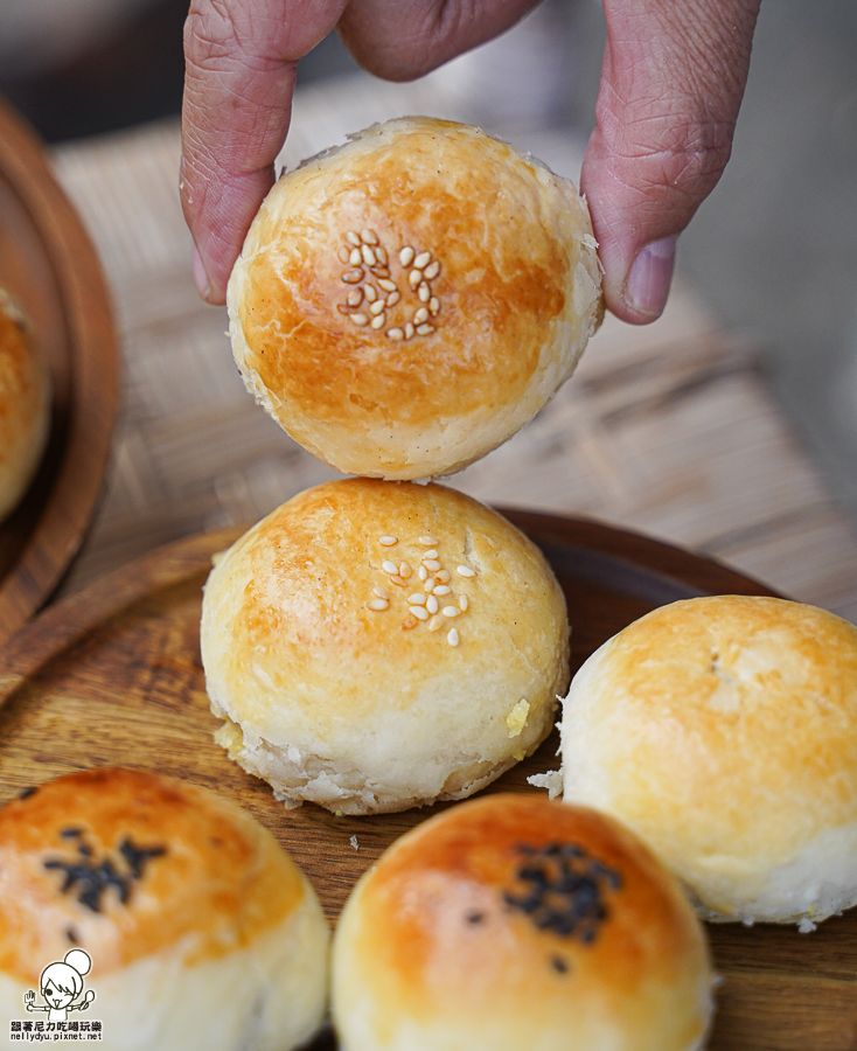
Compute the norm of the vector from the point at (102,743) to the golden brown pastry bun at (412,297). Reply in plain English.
Measured point to point, the point at (102,743) and the golden brown pastry bun at (412,297) are 8.2 centimeters apart.
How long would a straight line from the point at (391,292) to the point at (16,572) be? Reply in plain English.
The 3D distance between the point at (391,292) and the point at (16,572) comes to 9.7 centimeters.
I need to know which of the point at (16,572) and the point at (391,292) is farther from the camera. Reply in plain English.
Checking the point at (16,572) against the point at (391,292), the farther from the camera turns out to be the point at (16,572).
